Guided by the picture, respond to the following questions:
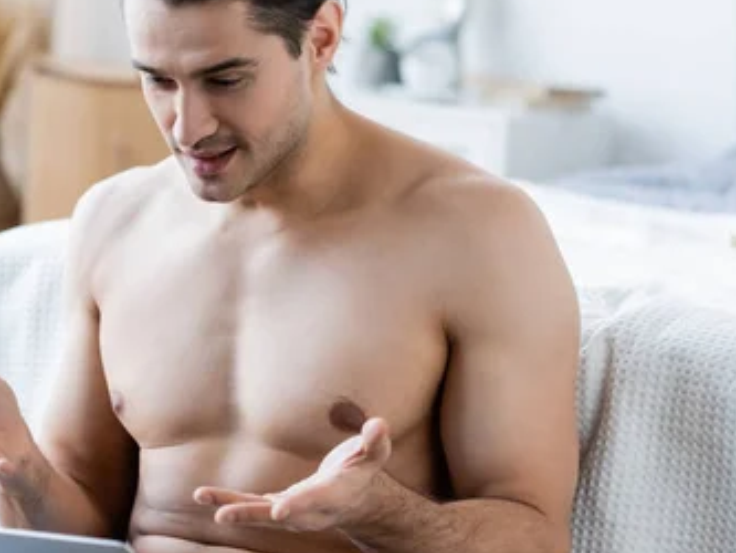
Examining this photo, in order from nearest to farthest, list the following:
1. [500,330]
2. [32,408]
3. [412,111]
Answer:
[500,330]
[32,408]
[412,111]

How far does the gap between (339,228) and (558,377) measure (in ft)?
0.72

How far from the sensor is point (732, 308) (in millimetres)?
1963

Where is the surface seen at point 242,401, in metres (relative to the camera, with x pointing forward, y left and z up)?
(1.63, 0.10, -0.10)

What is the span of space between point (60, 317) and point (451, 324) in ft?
2.06

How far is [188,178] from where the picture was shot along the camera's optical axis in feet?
5.15

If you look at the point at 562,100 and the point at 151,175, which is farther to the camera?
the point at 562,100

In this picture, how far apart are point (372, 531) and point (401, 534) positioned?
21 mm

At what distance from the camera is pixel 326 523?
51.9 inches

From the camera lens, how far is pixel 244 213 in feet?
5.59

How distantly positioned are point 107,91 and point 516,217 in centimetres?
265

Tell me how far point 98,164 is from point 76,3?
2.21 feet

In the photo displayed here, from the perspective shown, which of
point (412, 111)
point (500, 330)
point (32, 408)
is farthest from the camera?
point (412, 111)

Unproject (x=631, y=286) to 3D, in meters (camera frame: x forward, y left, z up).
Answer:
(1.89, -0.24, -0.01)

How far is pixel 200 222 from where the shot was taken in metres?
1.73

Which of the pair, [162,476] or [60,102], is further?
[60,102]

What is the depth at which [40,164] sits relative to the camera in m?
4.25

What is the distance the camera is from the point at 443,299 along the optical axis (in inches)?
61.6

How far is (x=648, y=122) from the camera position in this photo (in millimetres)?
4095

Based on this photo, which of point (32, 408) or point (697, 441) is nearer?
point (697, 441)

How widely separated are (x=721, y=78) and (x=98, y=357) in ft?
8.01

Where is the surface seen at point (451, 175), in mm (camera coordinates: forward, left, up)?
(1626, -65, 78)

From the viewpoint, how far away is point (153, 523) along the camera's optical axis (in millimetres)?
1669
